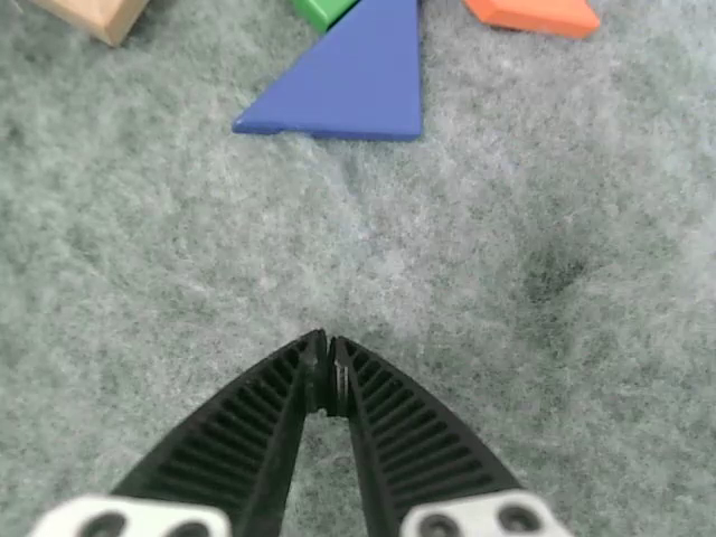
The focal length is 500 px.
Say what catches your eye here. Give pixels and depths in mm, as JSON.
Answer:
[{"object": "dark blue triangle", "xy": [352, 84], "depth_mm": 131}]

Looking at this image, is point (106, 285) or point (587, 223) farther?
point (587, 223)

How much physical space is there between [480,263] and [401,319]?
0.028m

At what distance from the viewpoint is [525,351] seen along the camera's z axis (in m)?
0.144

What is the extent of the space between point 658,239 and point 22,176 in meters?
0.175

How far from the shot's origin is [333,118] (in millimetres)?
129

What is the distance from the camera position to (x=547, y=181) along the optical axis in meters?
0.149

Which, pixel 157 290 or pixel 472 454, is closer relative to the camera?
pixel 472 454

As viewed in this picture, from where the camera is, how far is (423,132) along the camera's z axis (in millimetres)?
142

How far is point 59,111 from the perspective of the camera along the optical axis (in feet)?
0.408

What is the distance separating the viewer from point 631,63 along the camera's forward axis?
6.12 inches

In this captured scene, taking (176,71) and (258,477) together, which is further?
(176,71)

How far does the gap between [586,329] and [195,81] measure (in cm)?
12.8

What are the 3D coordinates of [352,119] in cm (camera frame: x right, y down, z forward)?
(-0.4, -3.9, 13.0)

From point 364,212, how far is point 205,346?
2.14 inches

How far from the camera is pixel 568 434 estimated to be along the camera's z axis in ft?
0.476

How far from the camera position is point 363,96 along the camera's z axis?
131 millimetres

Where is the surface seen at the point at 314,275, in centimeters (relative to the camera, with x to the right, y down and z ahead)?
(-1.4, 0.2, 13.4)
